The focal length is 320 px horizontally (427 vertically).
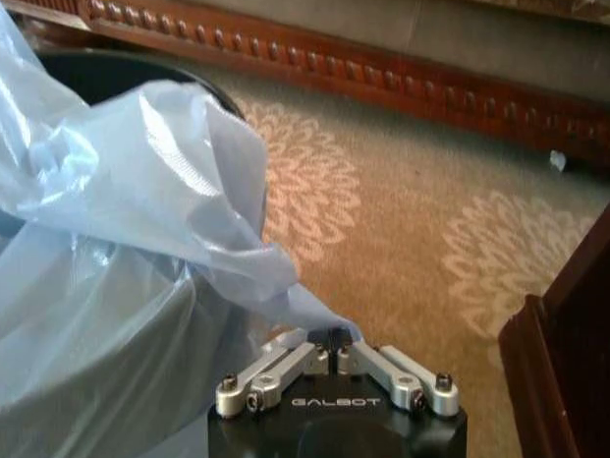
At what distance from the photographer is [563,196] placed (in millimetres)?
681

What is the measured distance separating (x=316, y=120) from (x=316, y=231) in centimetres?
29.5

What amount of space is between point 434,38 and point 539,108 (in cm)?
23.1

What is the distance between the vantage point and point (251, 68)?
0.684 m

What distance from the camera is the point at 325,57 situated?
64.1cm

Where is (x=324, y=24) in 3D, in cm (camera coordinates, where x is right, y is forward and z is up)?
(3.8, 62.2, 29.8)

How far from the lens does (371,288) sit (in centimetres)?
48.2

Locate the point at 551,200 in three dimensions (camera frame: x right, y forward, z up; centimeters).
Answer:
(52.2, 66.7, 4.4)

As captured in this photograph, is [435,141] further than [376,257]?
Yes

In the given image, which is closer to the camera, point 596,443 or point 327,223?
point 596,443

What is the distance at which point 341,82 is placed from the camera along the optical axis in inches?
25.73

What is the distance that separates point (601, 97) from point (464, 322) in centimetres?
44.7

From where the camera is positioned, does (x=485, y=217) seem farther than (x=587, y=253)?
Yes

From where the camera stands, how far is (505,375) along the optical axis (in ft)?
1.368

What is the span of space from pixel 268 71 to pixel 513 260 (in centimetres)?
54.3

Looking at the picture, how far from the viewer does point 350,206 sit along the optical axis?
0.590m

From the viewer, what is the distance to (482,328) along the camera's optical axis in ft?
1.499
